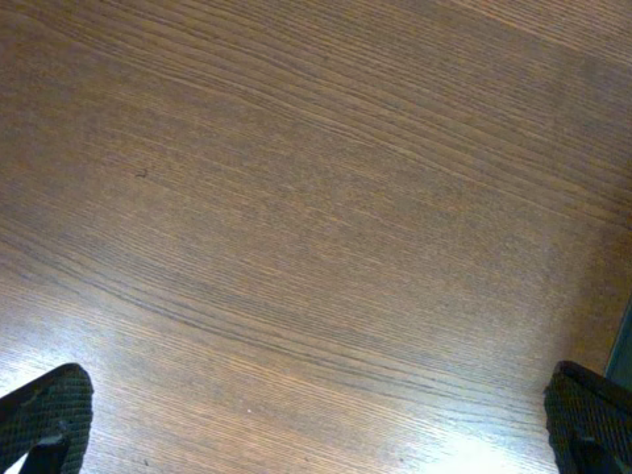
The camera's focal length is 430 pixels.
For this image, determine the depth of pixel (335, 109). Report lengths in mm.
291

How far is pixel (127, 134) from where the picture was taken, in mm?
301

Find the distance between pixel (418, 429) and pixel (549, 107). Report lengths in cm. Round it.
25

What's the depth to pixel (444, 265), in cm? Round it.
30

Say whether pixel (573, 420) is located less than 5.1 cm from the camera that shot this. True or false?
false

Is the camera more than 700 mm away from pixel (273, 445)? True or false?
false

